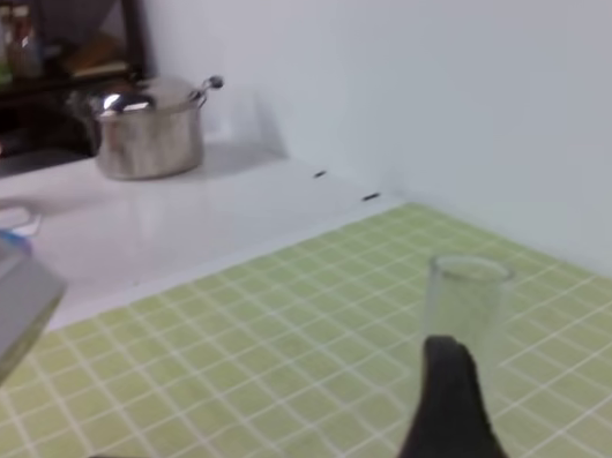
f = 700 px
**Question:** The steel pot seen at (149, 119) is how far from the camera? Measure in meters. Round it. Leave out the unit.
**Answer:** 1.1

**Question:** Find the real distance, not the image one, between the steel pot seen at (149, 119) and the bottle seen at (25, 55). Measure in meters. Round it. Leave out the unit.
**Answer:** 0.7

